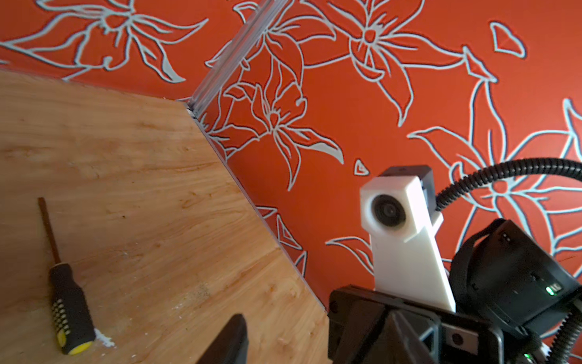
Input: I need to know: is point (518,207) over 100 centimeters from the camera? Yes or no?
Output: no
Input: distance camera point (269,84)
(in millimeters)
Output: 707 millimeters
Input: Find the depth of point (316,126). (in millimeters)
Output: 662 millimeters
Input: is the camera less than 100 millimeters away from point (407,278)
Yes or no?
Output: no
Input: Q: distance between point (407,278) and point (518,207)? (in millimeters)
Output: 507 millimeters
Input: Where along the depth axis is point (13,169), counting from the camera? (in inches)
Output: 14.7 inches
